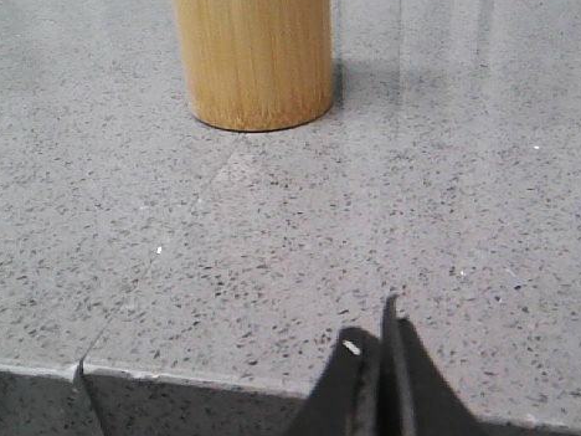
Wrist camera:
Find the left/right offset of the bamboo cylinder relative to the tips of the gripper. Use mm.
59 mm to the left.
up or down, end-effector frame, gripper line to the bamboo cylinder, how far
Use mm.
50 mm up.
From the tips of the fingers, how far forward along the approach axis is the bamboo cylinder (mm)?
200 mm.
